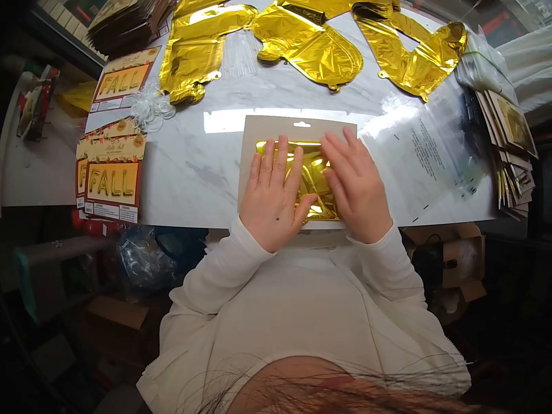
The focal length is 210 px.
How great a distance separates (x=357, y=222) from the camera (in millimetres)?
275

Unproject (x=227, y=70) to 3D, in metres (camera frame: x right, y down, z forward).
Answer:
(-0.097, -0.253, 0.332)

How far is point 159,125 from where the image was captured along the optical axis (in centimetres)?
33.9

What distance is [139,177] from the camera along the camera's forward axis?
319mm

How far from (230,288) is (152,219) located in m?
0.19

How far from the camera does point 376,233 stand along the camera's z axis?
0.28 m

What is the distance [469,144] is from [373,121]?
0.923 feet

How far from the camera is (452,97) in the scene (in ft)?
1.04

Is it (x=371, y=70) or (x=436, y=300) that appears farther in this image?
(x=436, y=300)

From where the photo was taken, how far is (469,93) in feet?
0.99

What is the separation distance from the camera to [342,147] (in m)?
0.28

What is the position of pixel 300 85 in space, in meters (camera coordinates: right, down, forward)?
(0.039, -0.215, 0.331)

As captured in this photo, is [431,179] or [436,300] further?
[436,300]

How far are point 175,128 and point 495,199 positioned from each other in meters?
0.79

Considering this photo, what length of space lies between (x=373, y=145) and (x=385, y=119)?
0.200 feet

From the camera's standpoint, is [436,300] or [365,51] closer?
[365,51]

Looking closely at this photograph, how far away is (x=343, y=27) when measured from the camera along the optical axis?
32.2cm

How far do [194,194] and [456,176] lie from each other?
0.53 m

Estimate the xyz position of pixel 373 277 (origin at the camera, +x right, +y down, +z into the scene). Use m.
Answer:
(0.176, 0.131, 0.345)

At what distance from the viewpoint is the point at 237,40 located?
326mm

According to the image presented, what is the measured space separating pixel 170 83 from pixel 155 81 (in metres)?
0.05
